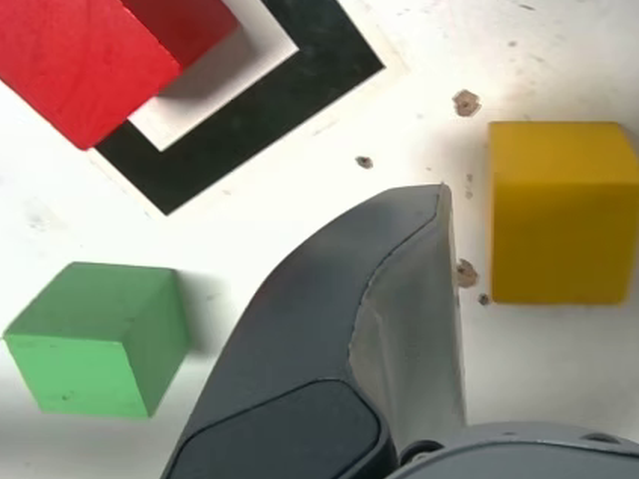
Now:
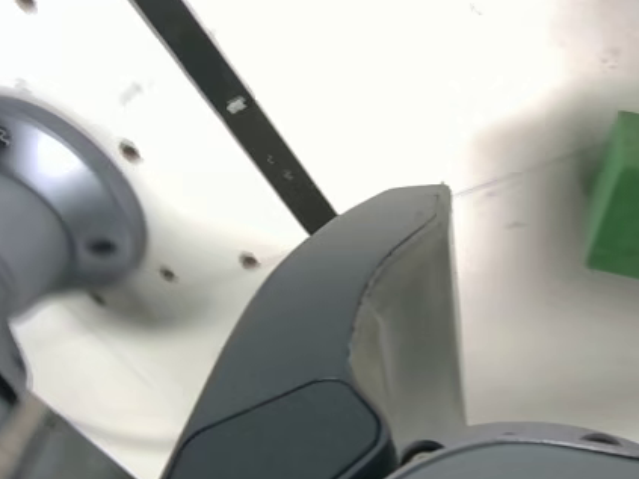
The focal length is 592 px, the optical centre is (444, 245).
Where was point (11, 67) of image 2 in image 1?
out of view
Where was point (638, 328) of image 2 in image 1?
hidden
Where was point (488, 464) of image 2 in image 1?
on the gripper
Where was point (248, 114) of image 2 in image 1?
out of view
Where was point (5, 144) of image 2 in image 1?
out of view
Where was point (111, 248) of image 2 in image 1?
out of view
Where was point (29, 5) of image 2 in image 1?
out of view
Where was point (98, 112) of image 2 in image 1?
out of view
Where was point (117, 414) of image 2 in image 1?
out of view
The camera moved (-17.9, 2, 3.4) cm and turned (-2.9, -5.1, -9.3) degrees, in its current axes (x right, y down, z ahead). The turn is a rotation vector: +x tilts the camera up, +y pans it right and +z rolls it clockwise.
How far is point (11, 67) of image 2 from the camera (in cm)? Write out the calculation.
Match in image 1: out of view, so can't triangulate
Depth by eye: about 24.2 cm
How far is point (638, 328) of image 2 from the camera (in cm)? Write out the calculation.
Match in image 1: hidden, so can't triangulate
Depth by eye: about 25.5 cm
